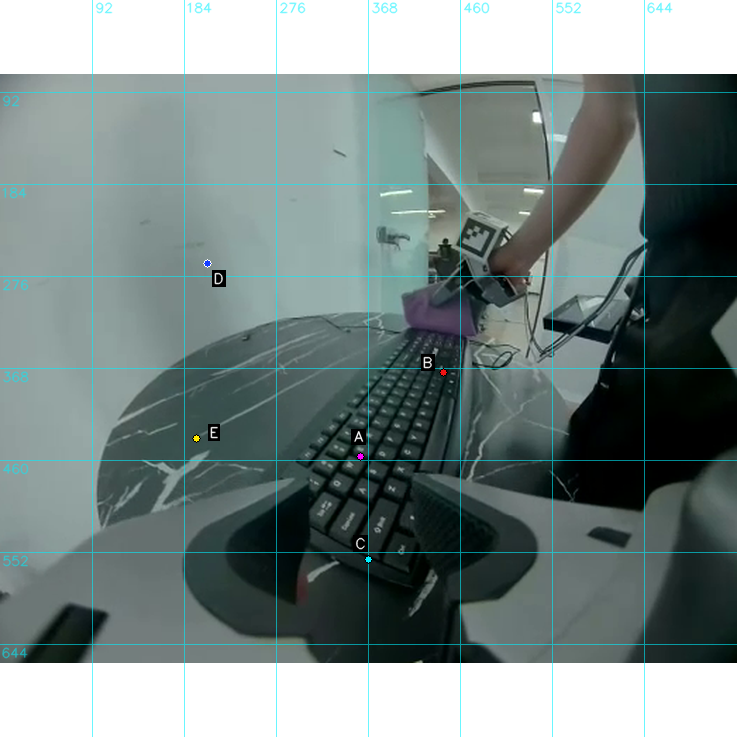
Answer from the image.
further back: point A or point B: point B
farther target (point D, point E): point D
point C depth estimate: 102 millimetres
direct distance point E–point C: 242 millimetres
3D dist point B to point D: 644 millimetres
